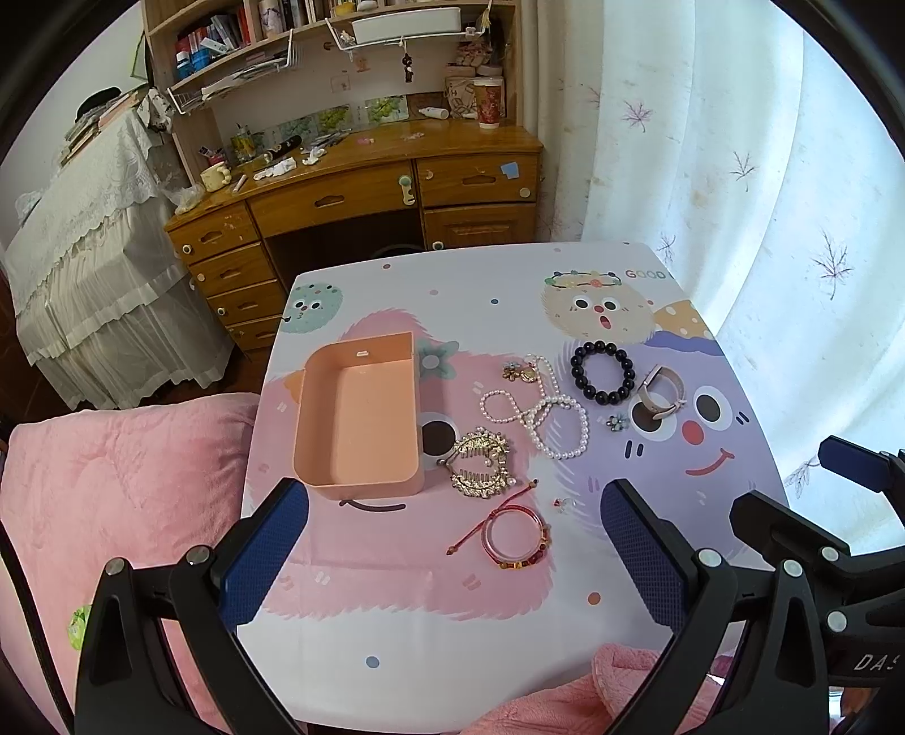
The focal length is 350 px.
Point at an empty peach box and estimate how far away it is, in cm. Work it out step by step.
Location: (360, 413)
Opposite edges: (297, 421), (418, 413)
Apparent size = sqrt((418 - 297)^2 + (421 - 413)^2) = 121 px
Actual size ≈ 13.5 cm
Distance = focal length * actual size / apparent size = 350 * 13.5 / 121 = 39.0 cm
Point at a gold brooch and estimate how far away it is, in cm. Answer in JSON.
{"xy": [521, 372], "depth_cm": 40.7}
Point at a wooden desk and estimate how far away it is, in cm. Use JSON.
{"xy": [362, 187], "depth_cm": 81.0}
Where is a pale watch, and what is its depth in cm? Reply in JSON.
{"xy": [659, 392], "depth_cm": 37.8}
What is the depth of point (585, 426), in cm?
35.6
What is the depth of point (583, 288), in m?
0.492
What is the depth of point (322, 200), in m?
0.823
